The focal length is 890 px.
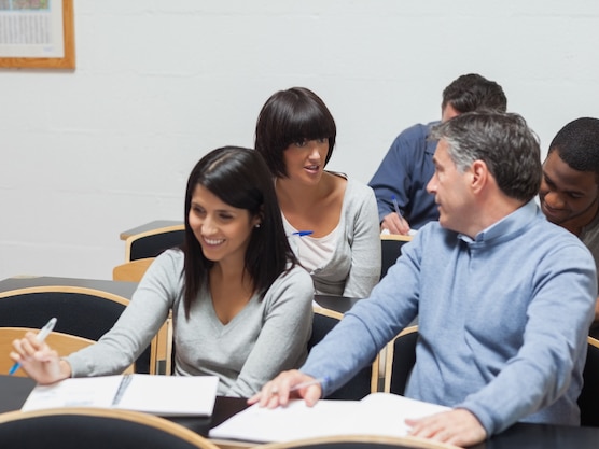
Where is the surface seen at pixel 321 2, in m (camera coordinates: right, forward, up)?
(0.10, 3.93, 0.98)

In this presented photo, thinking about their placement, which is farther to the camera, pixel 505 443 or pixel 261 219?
pixel 261 219

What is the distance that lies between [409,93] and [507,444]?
2693mm

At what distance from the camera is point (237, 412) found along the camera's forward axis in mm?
1478

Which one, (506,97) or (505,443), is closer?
(505,443)

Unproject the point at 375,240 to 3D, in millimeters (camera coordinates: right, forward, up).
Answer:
(231, 2710, -49)

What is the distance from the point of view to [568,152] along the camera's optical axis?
2.35 m

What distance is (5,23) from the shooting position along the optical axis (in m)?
4.30

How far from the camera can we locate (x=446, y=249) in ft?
5.91

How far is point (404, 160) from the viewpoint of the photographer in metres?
3.57

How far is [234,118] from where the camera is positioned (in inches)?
162

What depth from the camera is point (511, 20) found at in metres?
3.72

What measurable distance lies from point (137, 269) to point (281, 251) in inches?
40.2

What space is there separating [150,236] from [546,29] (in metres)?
1.85

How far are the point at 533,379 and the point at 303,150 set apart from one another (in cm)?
134

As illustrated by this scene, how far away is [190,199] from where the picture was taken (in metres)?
1.88

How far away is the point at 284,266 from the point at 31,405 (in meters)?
0.64

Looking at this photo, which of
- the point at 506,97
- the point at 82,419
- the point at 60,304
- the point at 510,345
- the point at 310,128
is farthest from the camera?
the point at 506,97

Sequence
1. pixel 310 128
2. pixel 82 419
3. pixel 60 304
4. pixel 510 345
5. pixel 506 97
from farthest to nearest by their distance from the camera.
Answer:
1. pixel 506 97
2. pixel 310 128
3. pixel 60 304
4. pixel 510 345
5. pixel 82 419

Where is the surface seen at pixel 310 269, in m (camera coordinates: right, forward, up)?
(0.03, 2.70, -0.14)

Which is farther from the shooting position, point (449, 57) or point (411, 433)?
point (449, 57)

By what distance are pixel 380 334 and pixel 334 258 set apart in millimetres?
906

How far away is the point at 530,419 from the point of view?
167cm
